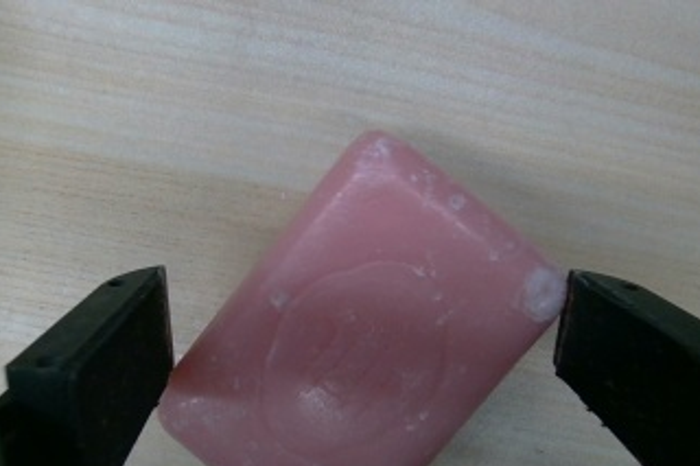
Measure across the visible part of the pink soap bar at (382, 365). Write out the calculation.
Physical size ≈ 4.9 cm
Edge pixels: (259, 265), (458, 426)
Size in the image = √((458 − 259)² + (426 − 265)²) = 256 px
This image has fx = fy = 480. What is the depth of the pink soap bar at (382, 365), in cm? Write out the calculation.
Depth = focal length × physical size ÷ size in the image = 480 × 4.9 ÷ 256 = 9.2 cm
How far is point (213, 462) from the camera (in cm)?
9.6
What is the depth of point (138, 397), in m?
0.078
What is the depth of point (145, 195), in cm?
12.2
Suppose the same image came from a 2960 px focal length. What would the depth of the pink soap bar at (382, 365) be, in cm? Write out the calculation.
Depth = focal length × physical size ÷ size in the image = 2960 × 4.9 ÷ 256 = 56.7 cm
